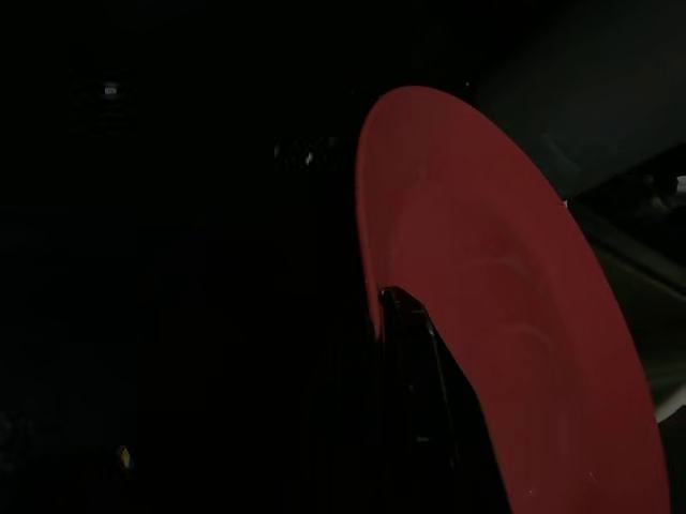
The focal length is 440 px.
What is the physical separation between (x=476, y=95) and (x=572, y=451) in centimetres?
24.0

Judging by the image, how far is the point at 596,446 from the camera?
0.593 ft

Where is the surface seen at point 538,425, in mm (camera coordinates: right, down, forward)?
(76, 68, 171)

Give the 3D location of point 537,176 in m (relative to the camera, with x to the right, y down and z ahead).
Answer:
(0.092, -0.037, 0.211)

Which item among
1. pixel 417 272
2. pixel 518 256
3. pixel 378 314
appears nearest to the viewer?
pixel 378 314

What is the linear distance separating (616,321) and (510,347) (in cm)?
7.5

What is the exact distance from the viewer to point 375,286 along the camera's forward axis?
9.5cm

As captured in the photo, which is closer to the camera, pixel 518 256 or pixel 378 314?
pixel 378 314

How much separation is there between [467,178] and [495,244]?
1.30 inches

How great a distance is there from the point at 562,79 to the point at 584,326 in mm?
158

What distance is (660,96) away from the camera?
238 millimetres

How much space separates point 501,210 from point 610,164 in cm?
13.1

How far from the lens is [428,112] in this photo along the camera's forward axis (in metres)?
0.164

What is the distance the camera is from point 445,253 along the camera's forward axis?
0.167 m

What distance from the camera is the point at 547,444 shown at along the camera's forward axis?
169 millimetres

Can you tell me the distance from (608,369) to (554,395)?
0.126 feet

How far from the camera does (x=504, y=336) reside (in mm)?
177

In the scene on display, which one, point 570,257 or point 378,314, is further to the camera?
point 570,257

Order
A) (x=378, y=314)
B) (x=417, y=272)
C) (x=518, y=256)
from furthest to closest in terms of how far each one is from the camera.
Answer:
(x=518, y=256)
(x=417, y=272)
(x=378, y=314)

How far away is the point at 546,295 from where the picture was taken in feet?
0.672

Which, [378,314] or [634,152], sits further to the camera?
[634,152]

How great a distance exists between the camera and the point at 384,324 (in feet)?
0.288

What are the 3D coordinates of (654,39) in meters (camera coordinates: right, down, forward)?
(0.162, -0.112, 0.229)
